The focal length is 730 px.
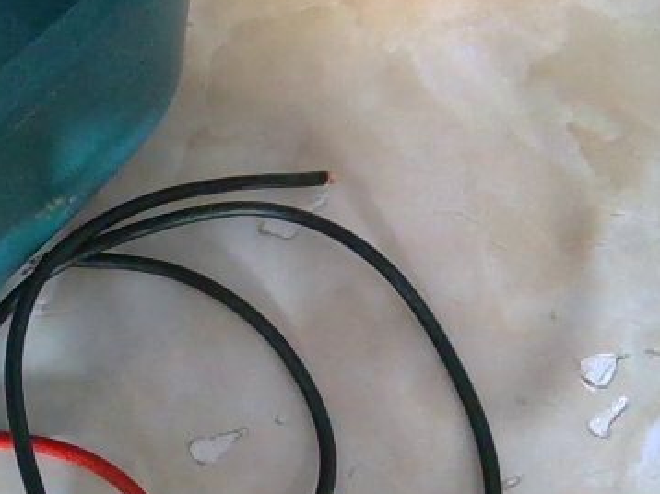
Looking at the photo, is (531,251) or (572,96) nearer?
(531,251)

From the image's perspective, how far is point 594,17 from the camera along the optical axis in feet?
0.662

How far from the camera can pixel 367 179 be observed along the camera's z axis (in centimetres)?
17.0

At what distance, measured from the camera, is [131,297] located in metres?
0.149

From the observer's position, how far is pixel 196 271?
154mm

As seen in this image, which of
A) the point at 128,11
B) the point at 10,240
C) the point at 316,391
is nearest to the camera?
the point at 128,11

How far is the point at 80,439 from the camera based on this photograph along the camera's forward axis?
13.5 centimetres

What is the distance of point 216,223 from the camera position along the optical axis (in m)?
0.160

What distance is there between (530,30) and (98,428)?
0.145 meters

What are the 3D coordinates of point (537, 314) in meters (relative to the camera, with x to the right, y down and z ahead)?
(0.044, 0.015, 0.163)

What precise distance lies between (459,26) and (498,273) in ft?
0.223

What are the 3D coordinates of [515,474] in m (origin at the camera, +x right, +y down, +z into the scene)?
(0.036, 0.045, 0.147)

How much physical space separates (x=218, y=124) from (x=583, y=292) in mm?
90

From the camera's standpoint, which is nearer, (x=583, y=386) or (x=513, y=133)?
(x=583, y=386)

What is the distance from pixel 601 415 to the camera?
6.12 inches

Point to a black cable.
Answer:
(375, 257)

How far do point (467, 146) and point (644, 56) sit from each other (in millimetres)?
56

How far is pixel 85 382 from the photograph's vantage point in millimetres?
140
